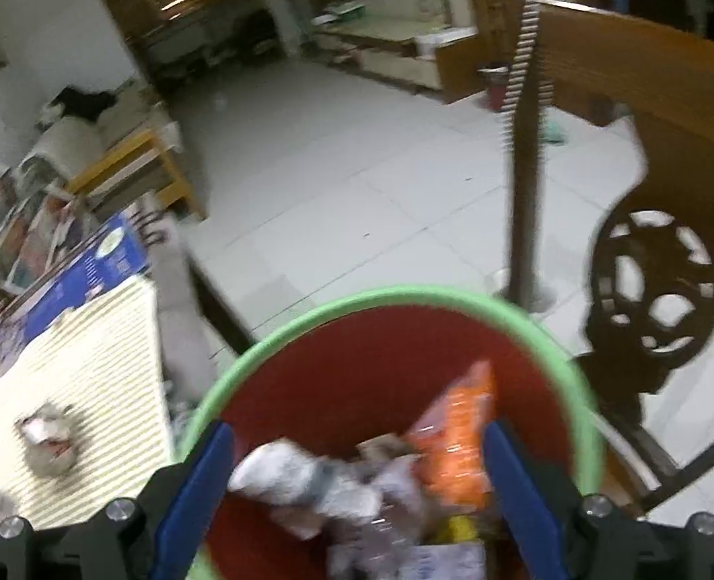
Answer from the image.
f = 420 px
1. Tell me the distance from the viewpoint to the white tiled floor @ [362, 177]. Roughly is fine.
Roughly 191 cm.
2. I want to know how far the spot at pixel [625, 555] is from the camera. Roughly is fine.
Its depth is about 5 cm.
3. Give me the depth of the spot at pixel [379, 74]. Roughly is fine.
Roughly 271 cm from the viewpoint.
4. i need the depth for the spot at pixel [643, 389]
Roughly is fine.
Approximately 39 cm.
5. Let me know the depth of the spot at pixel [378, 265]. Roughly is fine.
148 cm from the camera.
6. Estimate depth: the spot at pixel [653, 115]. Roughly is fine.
I'd estimate 26 cm.
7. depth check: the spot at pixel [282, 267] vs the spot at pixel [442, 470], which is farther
The spot at pixel [282, 267] sits farther back.
